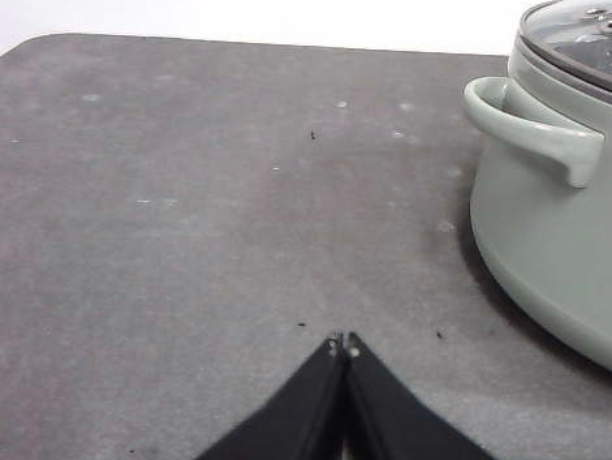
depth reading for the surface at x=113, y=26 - 757 mm.
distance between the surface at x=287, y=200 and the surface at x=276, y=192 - 14 mm.
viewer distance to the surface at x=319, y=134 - 527 mm.
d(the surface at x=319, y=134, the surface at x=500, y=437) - 333 mm.
